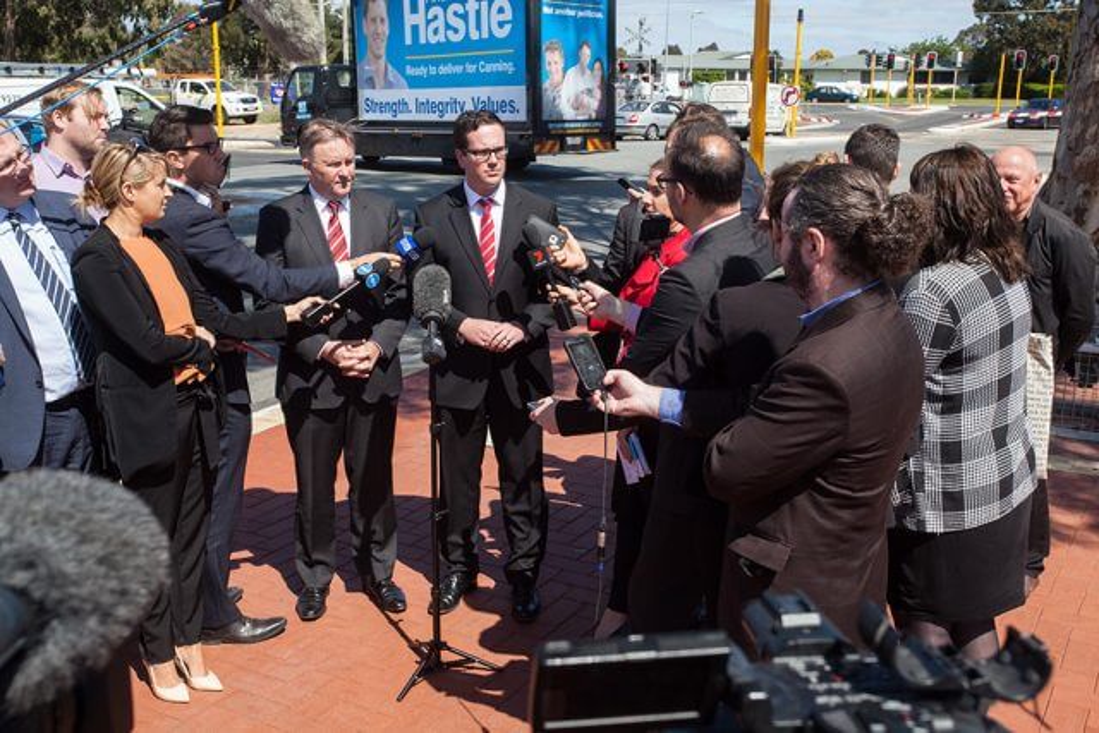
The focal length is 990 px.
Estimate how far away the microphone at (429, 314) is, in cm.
377.5
